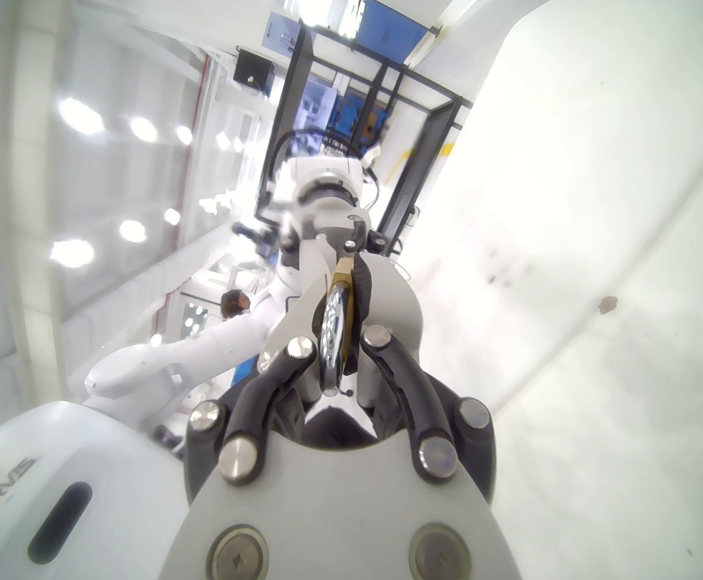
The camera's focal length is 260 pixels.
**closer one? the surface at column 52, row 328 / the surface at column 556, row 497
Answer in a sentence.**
Comparing the surface at column 52, row 328 and the surface at column 556, row 497, the smaller distance from the camera belongs to the surface at column 556, row 497.

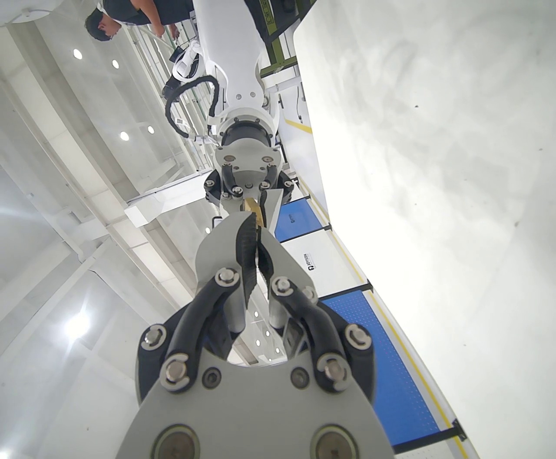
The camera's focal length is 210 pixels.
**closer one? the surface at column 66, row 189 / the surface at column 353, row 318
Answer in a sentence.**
Comparing the surface at column 66, row 189 and the surface at column 353, row 318, the smaller distance from the camera belongs to the surface at column 353, row 318.

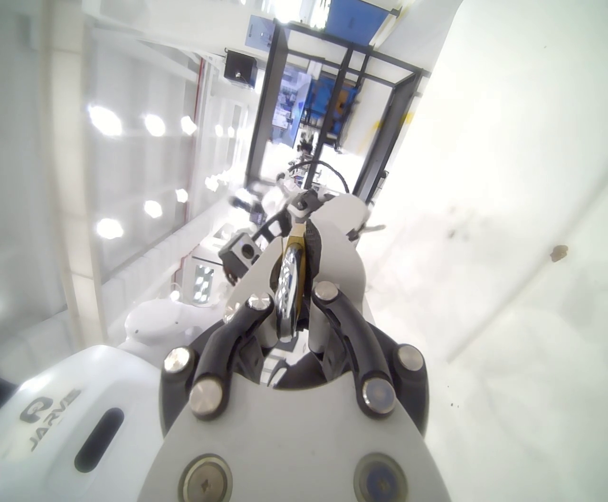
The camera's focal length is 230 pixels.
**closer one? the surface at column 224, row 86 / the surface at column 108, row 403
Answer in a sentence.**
Comparing the surface at column 224, row 86 and the surface at column 108, row 403, the smaller distance from the camera belongs to the surface at column 108, row 403.

